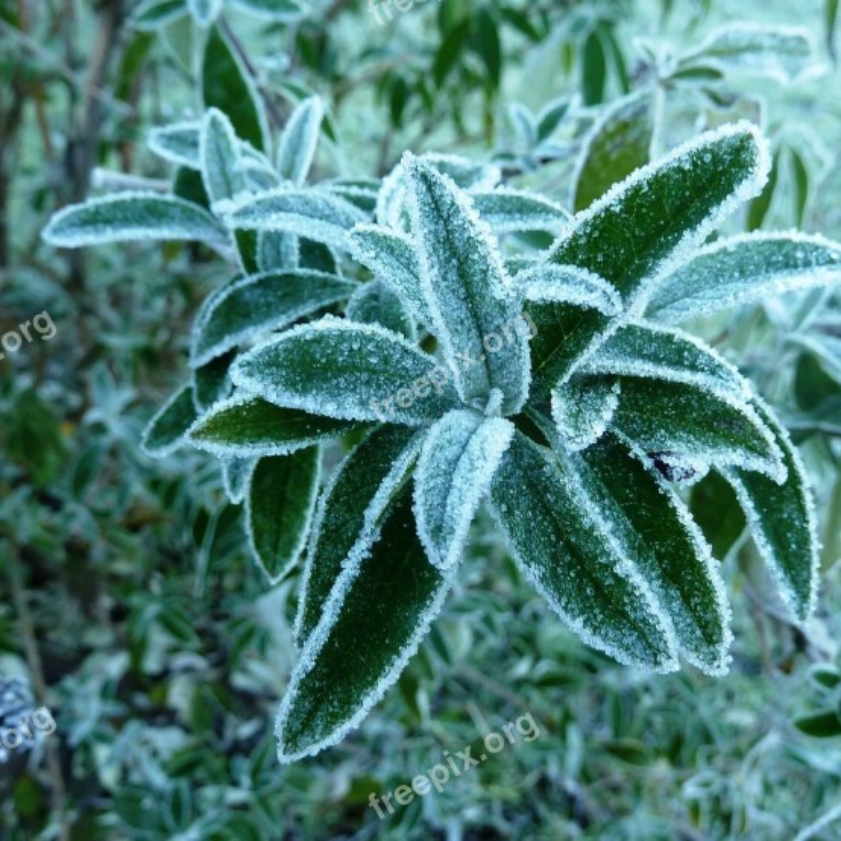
distance the frosted leaf seen at 360,638 to the spot at 680,290 (mm): 105
the spot at 337,544 depth from viewpoint (mm): 314
the frosted leaf seen at 360,638 depth value (mm): 302
